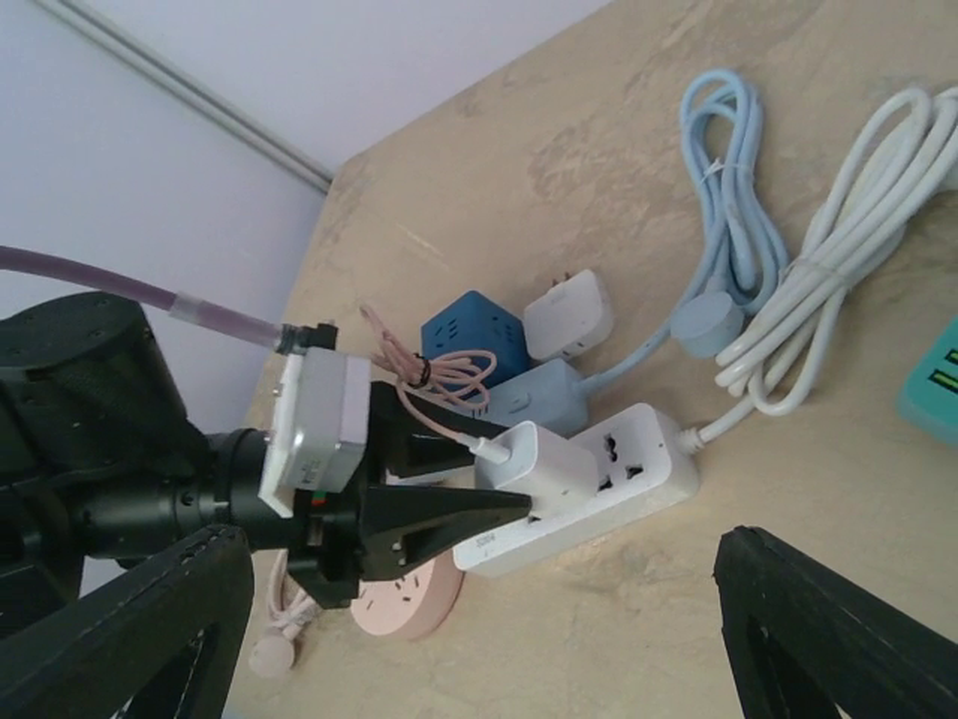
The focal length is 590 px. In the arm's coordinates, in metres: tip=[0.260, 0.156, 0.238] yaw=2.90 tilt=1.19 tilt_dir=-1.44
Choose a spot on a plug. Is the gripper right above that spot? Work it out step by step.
Plug: at (571, 318)
Going straight down, the gripper lands at: (864, 670)
Gap right in the image ≈ -0.108 m
Gap up in the image ≈ 0.223 m
Image right, in the arm's axes = (cos(yaw), sin(yaw)) = (cos(2.90), sin(2.90)) = (-0.971, 0.239)
Image up, in the arm's axes = (-sin(yaw), cos(yaw)) = (-0.239, -0.971)
Move = gap right × image right + gap up × image up = -0.108 × (-0.971, 0.239) + 0.223 × (-0.239, -0.971) = (0.052, -0.242) m
New position = tip + move = (0.260, 0.156) + (0.052, -0.242) = (0.312, -0.086) m
Distance to move = √(0.052² + (-0.242)²) = 0.248 m
Lined up (within 0.02 m)? 0.248 ≥ 0.02, so no
